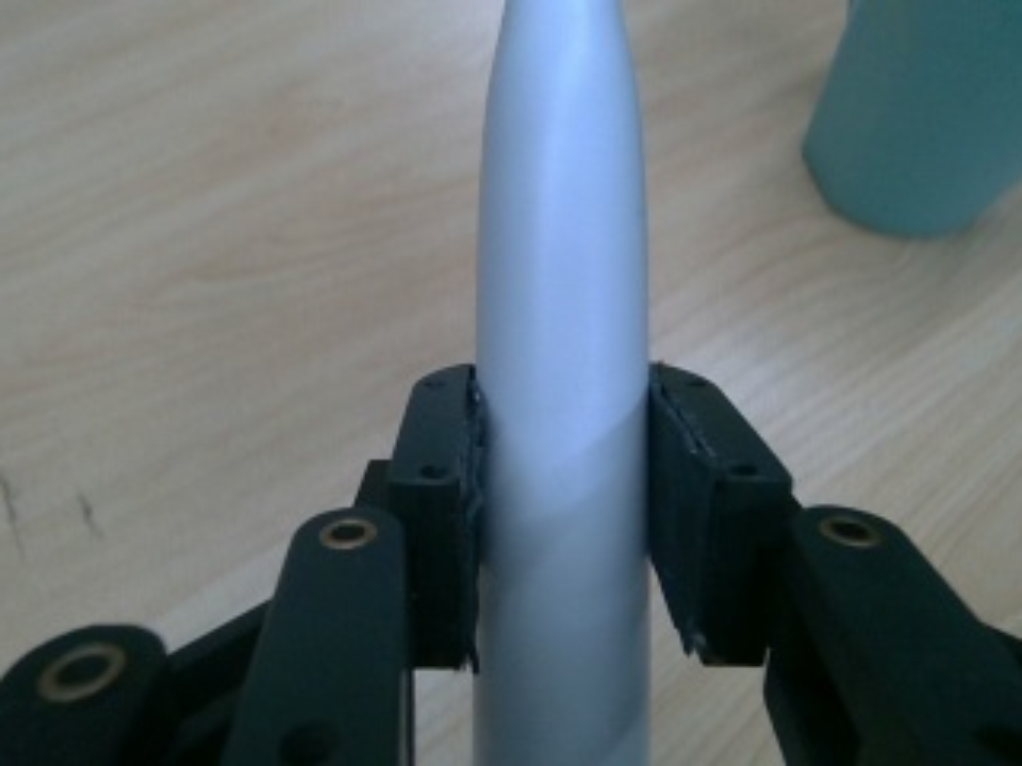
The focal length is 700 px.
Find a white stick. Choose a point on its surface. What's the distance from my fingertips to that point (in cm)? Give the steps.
Where the fingertips would meet: at (548, 429), depth ~ 11.4 cm
White stick: at (560, 687), depth ~ 8.9 cm
Ahead = object depth - fingertip depth = 8.9 - 11.4 = -2.5 cm
Right of the fingertips ~ 0.0 cm
Down from the fingertips ~ 3.2 cm
Total distance = sqrt(ahead**2 + right**2 + down**2) = sqrt((-2.5)**2 + 0.0**2 + 3.2**2) = 4.1 cm
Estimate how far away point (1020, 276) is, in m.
0.251
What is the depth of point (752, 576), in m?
0.075
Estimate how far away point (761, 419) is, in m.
0.227
